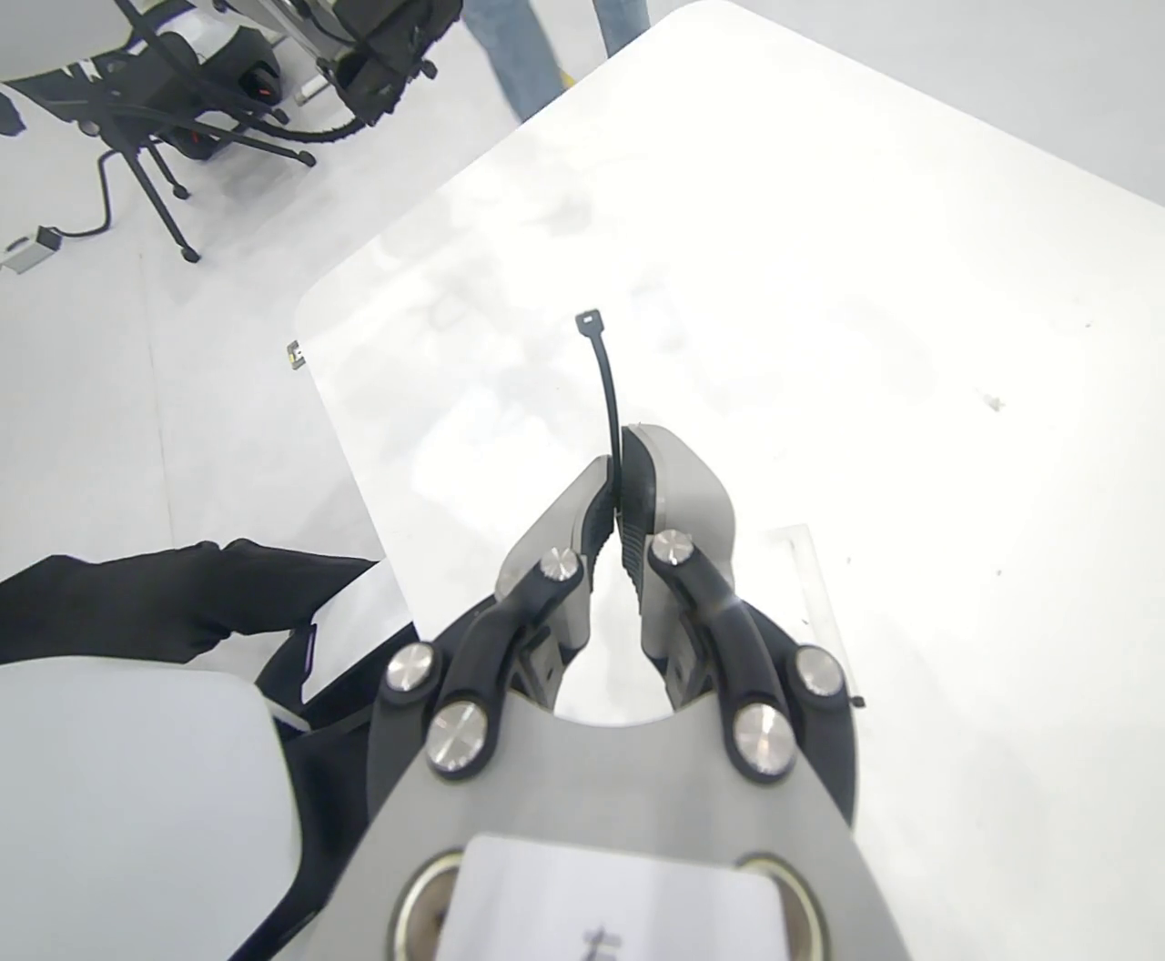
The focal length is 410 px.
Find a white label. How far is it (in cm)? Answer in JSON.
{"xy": [523, 899], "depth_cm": 4.4}
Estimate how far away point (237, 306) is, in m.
1.610
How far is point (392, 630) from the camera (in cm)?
64.6
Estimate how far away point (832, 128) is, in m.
0.357
